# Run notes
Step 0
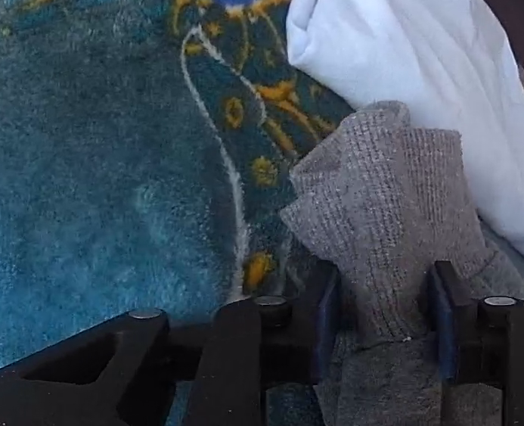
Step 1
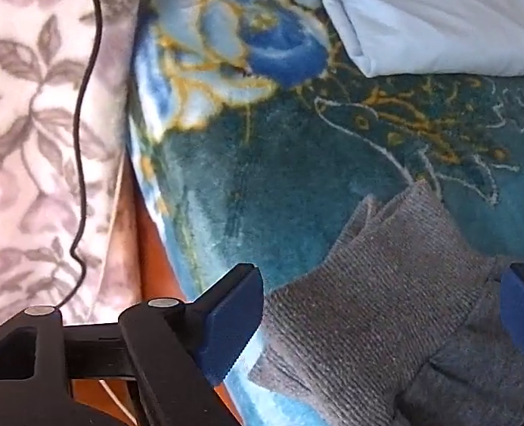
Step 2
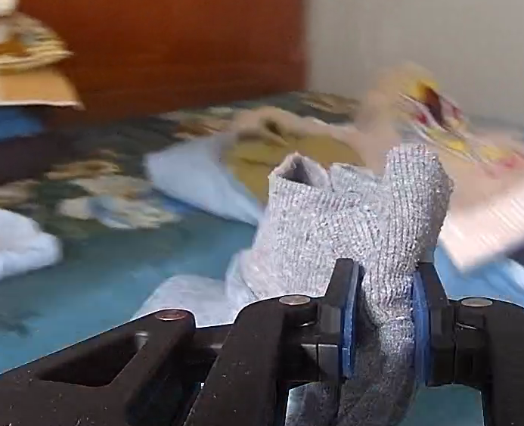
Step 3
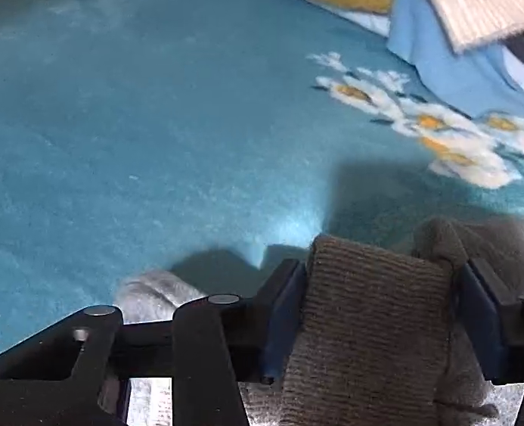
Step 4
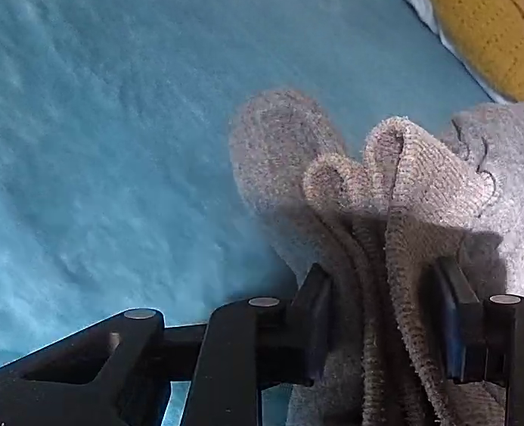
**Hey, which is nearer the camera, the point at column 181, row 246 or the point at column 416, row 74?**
The point at column 181, row 246.

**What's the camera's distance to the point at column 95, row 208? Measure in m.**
0.199 meters.

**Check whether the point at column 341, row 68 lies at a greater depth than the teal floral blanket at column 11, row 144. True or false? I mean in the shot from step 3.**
True.

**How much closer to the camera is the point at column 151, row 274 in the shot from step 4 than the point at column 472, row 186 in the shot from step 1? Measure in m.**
0.096 meters.

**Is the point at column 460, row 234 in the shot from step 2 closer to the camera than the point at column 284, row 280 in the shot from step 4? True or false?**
False.

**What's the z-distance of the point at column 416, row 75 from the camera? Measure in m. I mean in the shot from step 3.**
0.470 meters.

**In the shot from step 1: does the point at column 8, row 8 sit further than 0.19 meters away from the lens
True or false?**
True.

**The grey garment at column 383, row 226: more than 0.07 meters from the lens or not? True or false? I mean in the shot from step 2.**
True.

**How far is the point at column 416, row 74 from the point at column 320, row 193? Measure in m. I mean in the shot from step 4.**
0.394 meters.

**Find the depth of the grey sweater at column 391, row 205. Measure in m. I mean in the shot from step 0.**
0.146 meters.

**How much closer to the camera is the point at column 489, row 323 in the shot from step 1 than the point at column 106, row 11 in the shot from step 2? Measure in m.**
0.903 meters.

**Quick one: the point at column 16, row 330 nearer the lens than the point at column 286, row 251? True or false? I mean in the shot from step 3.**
True.

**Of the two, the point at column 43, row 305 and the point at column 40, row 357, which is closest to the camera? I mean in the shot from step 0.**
The point at column 40, row 357.

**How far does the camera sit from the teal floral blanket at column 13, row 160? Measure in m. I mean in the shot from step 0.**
0.117 meters.

